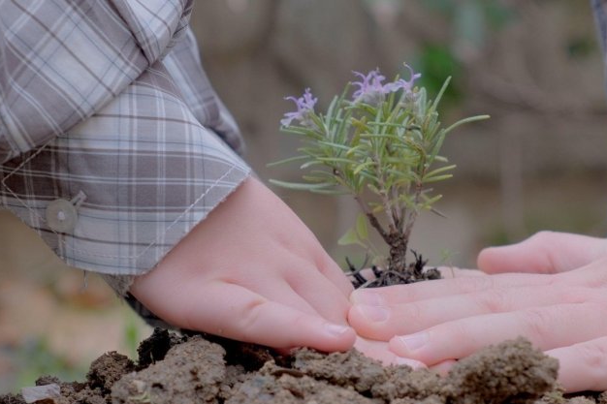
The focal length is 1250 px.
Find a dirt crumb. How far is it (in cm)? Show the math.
Position in the image: (500, 377)
Edge pixels: (446, 390), (557, 363)
Size in pixels = √((557 - 446)² + (390 - 363)²) = 114 px
Physical size ≈ 3.5 cm
Distance from the camera = focal length × physical size / size in pixels = 1250 × 3.5 / 114 = 38.4 cm
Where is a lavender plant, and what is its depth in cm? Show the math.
Position in the image: (375, 158)
Edge pixels: (350, 82), (416, 276)
Size in pixels = √((416 - 350)² + (276 - 82)²) = 205 px
Physical size ≈ 7.7 cm
Distance from the camera = focal length × physical size / size in pixels = 1250 × 7.7 / 205 = 47.0 cm
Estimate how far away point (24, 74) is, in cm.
43.6
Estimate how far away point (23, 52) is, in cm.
43.7
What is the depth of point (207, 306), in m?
0.439
